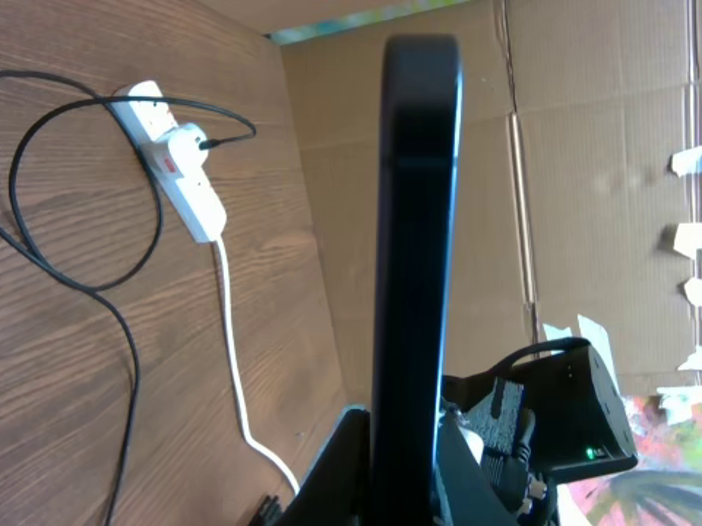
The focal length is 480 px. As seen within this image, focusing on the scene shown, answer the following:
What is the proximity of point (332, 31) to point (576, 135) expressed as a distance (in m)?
0.518

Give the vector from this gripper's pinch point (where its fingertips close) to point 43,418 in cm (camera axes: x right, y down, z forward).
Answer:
(-26.6, 9.9, 32.0)

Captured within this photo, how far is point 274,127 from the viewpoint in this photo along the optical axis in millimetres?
919

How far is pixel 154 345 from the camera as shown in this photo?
1.799 ft

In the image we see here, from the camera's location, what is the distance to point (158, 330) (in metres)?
0.559

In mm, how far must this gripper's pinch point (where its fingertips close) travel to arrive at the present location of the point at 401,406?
33

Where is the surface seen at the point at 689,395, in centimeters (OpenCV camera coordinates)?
(68.9, 27.0, 92.0)

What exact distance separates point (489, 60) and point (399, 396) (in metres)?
0.942

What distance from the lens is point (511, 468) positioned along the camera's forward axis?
0.780ft

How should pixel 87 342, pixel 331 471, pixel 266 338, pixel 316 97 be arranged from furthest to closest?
pixel 316 97 > pixel 266 338 > pixel 87 342 > pixel 331 471

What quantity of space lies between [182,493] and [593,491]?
0.904 meters

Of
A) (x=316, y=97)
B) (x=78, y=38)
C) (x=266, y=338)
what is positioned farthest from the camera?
(x=316, y=97)

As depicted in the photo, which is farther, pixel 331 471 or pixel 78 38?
pixel 78 38

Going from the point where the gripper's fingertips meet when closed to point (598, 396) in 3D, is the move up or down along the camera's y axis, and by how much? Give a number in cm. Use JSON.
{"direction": "down", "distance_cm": 3.1}

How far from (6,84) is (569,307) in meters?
0.939

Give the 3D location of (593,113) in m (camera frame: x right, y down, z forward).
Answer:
(0.448, -0.277, 0.850)

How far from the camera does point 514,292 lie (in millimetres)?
966

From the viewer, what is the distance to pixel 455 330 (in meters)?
1.021

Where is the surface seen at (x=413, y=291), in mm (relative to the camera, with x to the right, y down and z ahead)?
(8, 4, 61)

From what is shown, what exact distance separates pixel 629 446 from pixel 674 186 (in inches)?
31.41

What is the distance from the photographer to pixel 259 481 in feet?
2.379

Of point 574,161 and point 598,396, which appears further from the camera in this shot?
point 574,161

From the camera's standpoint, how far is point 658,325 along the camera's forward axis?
0.904 m

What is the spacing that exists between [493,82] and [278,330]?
610 mm

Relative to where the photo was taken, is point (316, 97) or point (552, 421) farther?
point (316, 97)

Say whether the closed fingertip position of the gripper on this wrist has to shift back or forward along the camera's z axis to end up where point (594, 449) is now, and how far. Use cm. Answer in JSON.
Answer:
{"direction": "forward", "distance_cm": 13.0}

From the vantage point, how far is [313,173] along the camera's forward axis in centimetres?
103.1
